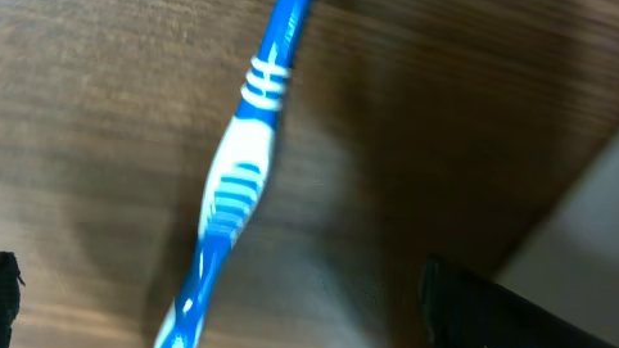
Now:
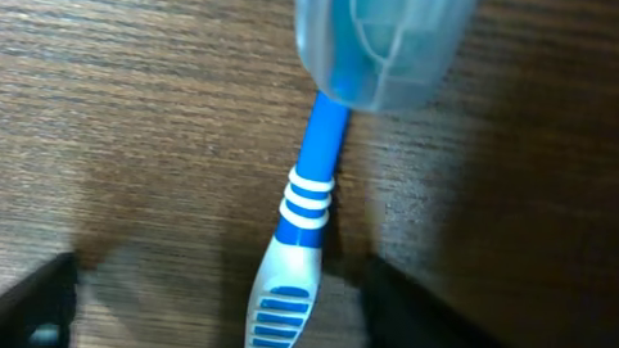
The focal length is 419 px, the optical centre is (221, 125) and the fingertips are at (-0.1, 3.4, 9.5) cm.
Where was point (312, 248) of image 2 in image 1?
[268, 127]
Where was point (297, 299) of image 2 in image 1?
[250, 177]
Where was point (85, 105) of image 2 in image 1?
out of view
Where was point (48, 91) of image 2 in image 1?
out of view
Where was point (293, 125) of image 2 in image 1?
[259, 19]
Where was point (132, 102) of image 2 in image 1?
out of view
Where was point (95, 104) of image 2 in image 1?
out of view
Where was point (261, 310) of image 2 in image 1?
[217, 188]
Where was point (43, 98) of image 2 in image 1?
out of view
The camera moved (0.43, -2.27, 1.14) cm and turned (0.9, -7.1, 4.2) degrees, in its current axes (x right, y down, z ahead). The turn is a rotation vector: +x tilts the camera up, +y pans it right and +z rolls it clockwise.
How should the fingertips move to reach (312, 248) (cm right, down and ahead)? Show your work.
In image 1: (268, 127)
Lens distortion: small
With the camera's turn undone = (268, 127) rotated by (-0.9, 7.1, -4.2) degrees = (322, 128)
Parallax in y = 128 - 248 = -120 px
Pixels from centre = 128 - 125 = 3 px
Depth = (focal length × move down - pixels from centre × move ahead) / parallax = (419 × (-2.27) - 3 × 1.14) / (-120) = (-951.13 - 3.42) / (-120) = -954.55 / (-120) = 8.0 cm
Right of the camera = (x - centre x) × depth / focal length = (312 - 221) × 8.0 / 419 = 1.7 cm
Down from the camera = (y - centre y) × depth / focal length = (248 - 125) × 8.0 / 419 = 2.3 cm
Offset = (right, down, depth) - fingertips = (1.7, 2.3, 8.0) - (-0.1, 3.4, 9.5) = (1.8, -1.1, -1.5) cm
If I closed now, would that point be between the fingertips? maybe
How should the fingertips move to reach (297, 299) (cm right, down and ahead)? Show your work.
In image 1: (250, 177)
Lens distortion: small
With the camera's turn undone = (250, 177) rotated by (-0.9, 7.1, -4.2) degrees = (307, 180)
Parallax in y = 180 - 299 = -119 px
Pixels from centre = 180 - 125 = 55 px
Depth = (focal length × move down - pixels from centre × move ahead) / parallax = (419 × (-2.27) - 55 × 1.14) / (-119) = (-951.13 - 62.7) / (-119) = -1013.83 / (-119) = 8.5 cm
Right of the camera = (x - centre x) × depth / focal length = (297 - 221) × 8.5 / 419 = 1.5 cm
Down from the camera = (y - centre y) × depth / focal length = (299 - 125) × 8.5 / 419 = 3.5 cm
Offset = (right, down, depth) - fingertips = (1.5, 3.5, 8.5) - (-0.1, 3.4, 9.5) = (1.6, 0.1, -1.0) cm
If I closed now, would that point be between the fingertips? yes
